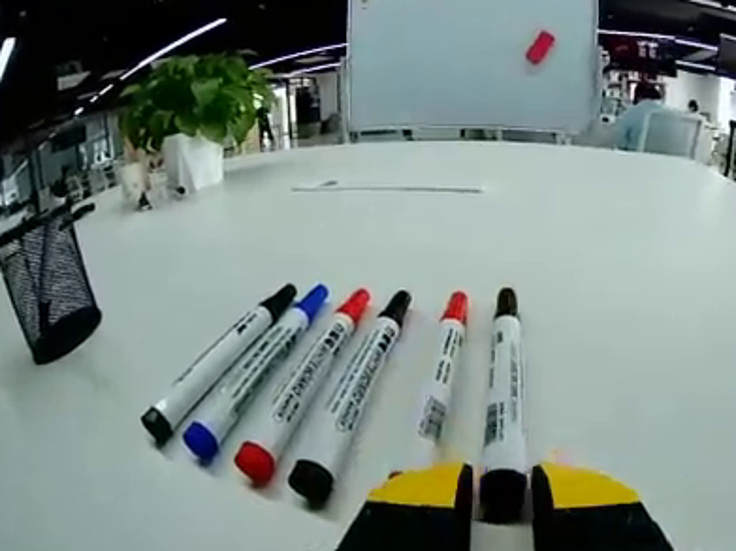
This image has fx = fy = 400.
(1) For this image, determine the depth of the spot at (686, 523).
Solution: 7.5 cm
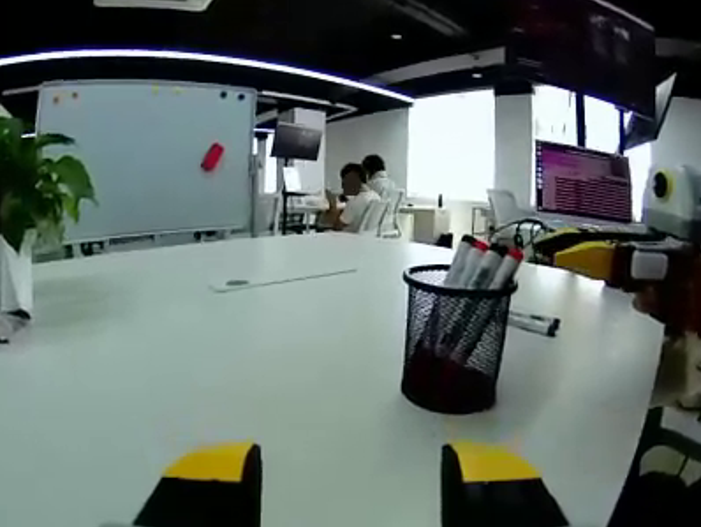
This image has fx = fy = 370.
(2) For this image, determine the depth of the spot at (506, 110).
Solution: 464.9 cm
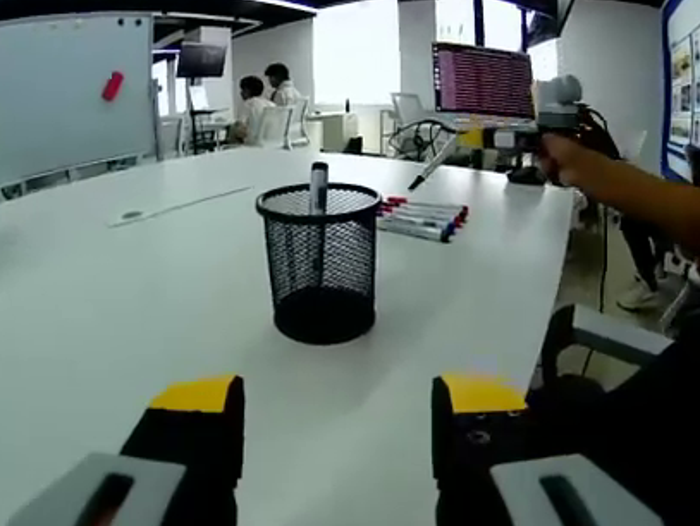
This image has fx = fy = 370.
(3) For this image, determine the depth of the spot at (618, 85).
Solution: 306.2 cm
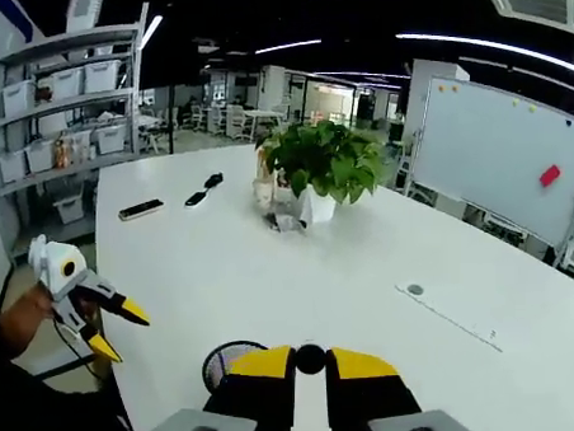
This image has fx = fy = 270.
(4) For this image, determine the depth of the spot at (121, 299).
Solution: 32.7 cm
